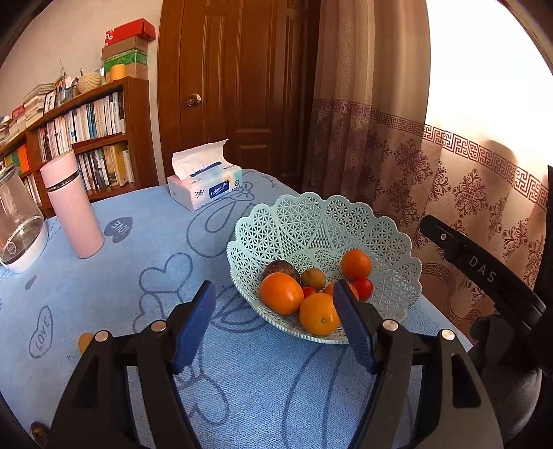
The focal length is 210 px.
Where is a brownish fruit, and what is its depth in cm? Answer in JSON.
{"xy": [285, 265], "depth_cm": 23.1}
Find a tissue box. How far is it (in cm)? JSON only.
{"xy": [204, 186], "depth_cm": 35.8}
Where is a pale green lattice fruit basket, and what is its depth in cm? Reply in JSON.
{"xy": [308, 231], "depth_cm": 30.3}
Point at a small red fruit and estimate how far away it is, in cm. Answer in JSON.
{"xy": [363, 286], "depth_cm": 21.1}
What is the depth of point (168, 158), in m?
1.02
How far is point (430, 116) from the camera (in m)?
0.44
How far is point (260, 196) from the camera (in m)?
0.41
